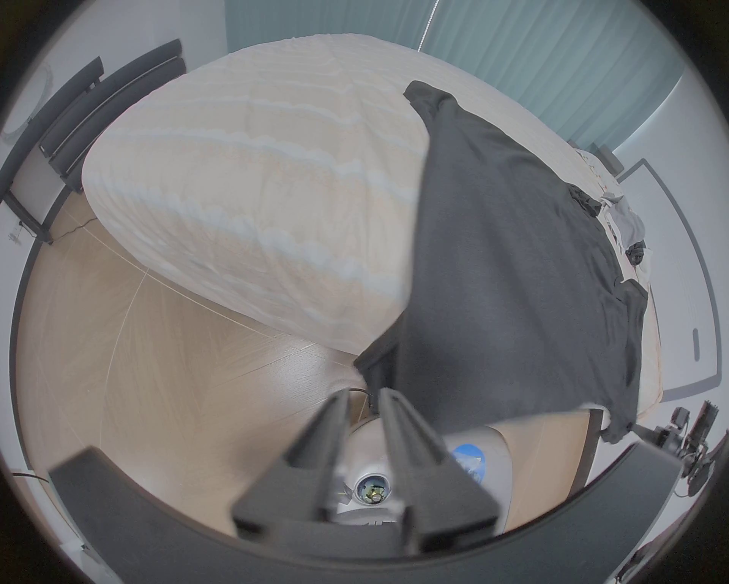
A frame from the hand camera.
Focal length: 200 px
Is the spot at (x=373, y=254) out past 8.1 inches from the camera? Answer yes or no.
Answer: No
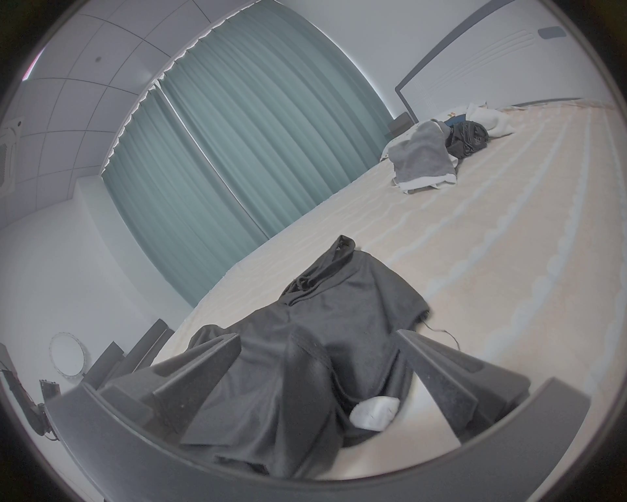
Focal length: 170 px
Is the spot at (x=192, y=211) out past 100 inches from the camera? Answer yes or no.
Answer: No
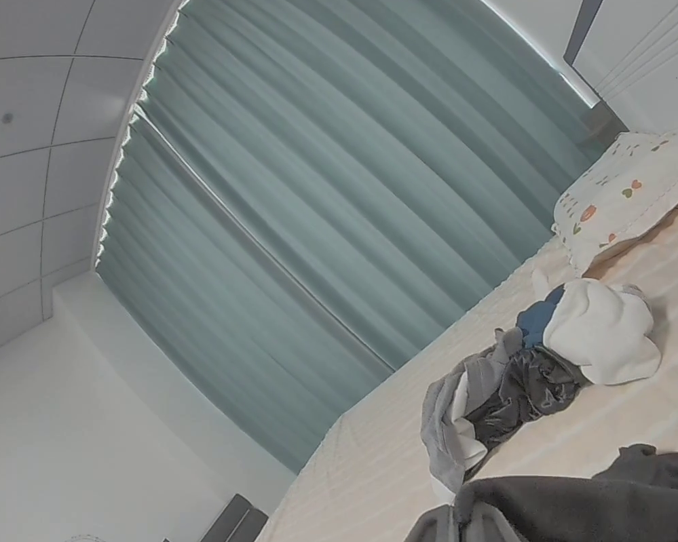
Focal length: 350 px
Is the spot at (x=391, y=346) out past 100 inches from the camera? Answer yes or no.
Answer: No
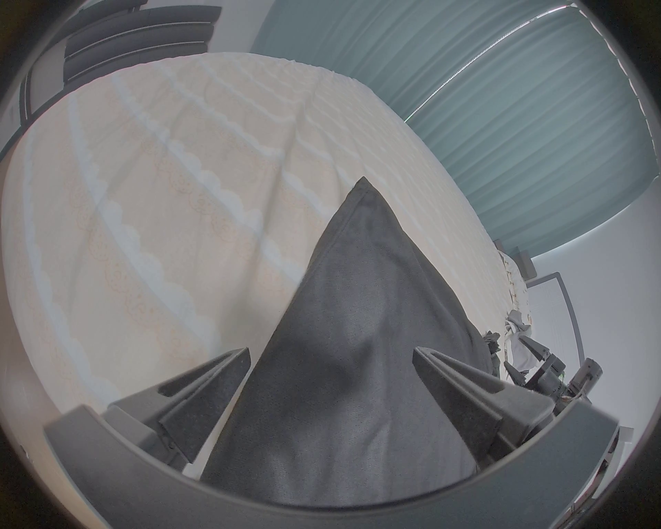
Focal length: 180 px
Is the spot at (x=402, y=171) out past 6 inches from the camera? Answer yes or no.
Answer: Yes
